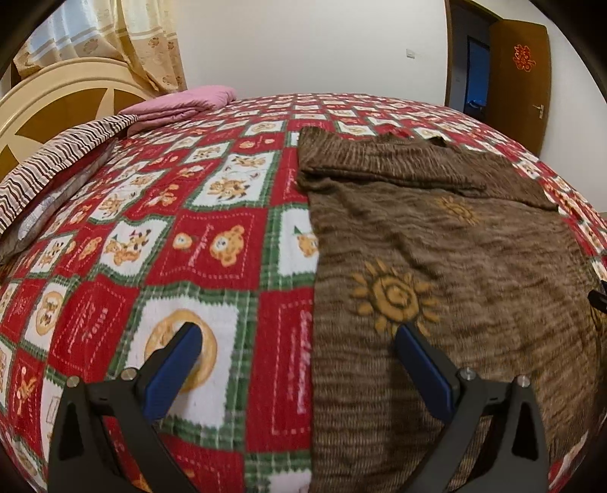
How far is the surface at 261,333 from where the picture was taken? The surface at 261,333 sits 12.4 centimetres from the camera.
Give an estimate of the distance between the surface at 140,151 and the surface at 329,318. The distance separating the surface at 140,151 and the surface at 329,318 is roughly 65.1 centimetres.
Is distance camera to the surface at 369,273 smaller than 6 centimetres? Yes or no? No.
